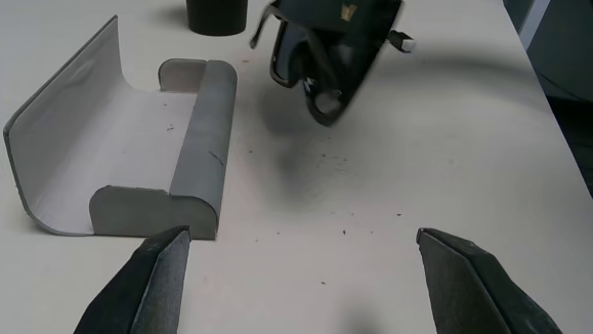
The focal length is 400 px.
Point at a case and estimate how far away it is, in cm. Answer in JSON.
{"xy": [143, 168], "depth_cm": 22.3}
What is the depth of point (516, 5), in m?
1.34
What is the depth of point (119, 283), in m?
0.09
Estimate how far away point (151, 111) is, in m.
0.27
